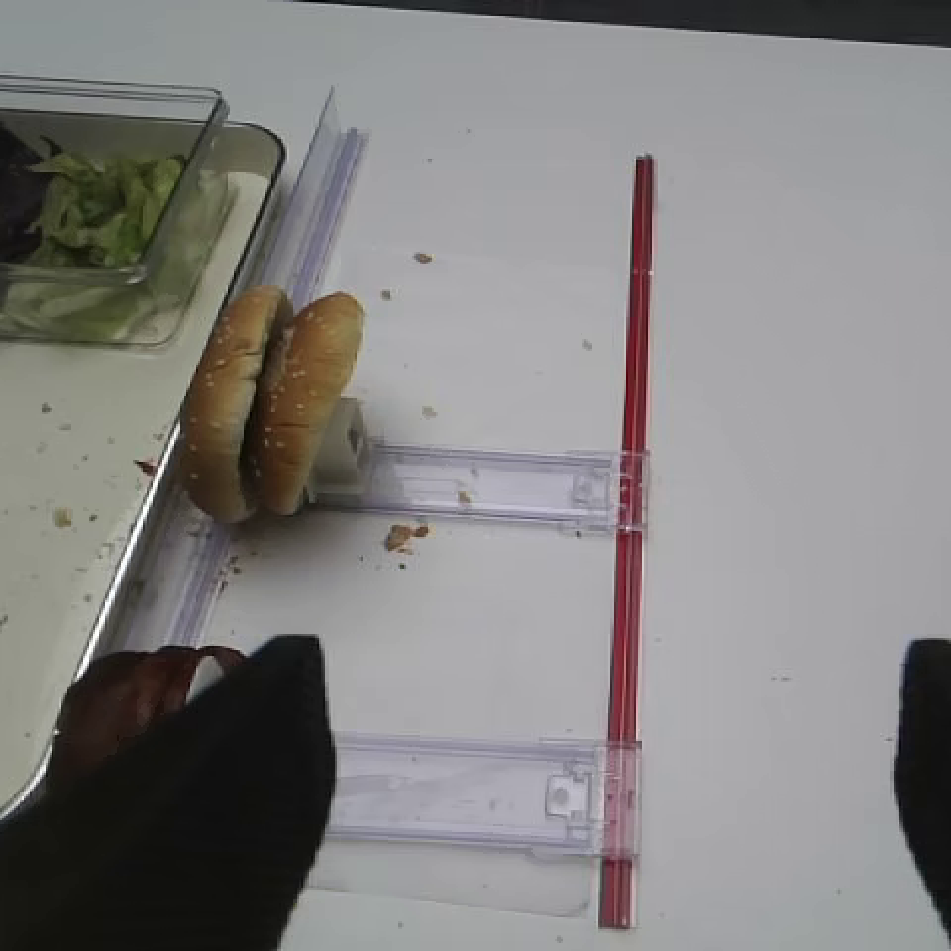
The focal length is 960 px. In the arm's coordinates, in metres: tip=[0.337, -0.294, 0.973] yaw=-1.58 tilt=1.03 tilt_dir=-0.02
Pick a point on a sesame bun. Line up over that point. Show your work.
Sesame bun: at (224, 385)
Spot straight below the gripper: below the picture
Error right in the picture ≈ -0.128 m
Error up in the picture ≈ 0.169 m
Picture right, in the arm's axes = (cos(yaw), sin(yaw)) = (cos(-1.58), sin(-1.58)) = (-0.009, -1.000)
Picture up, in the arm's axes = (-sin(yaw), cos(yaw)) = (1.000, -0.009)
Move = error right * picture right + error up * picture up = -0.128 * (-0.009, -1.000) + 0.169 * (1.000, -0.009) = (0.170, 0.126) m
New position = tip + move = (0.337, -0.294) + (0.170, 0.126) = (0.507, -0.168) m
Length of the move = sqrt(0.170^2 + 0.126^2) = 0.212 m
Lined up to begin with (within 0.02 m)? 0.212 >= 0.02, so no
